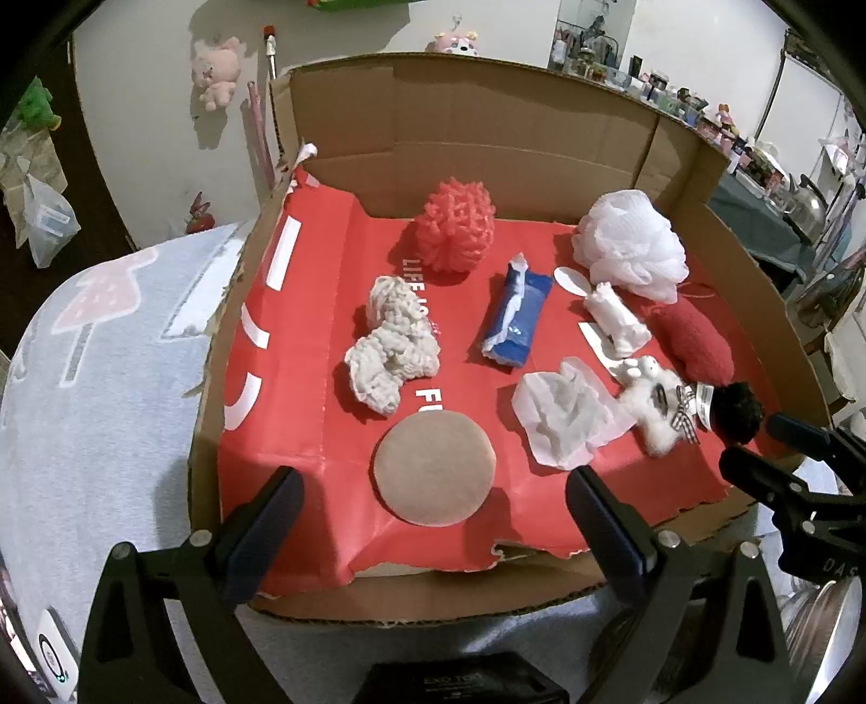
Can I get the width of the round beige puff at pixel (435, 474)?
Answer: 5 cm.
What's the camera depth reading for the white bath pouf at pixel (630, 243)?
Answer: 18 cm.
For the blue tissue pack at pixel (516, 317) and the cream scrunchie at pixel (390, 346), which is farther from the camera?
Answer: The blue tissue pack.
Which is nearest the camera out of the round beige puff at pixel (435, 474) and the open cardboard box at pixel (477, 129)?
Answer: The round beige puff.
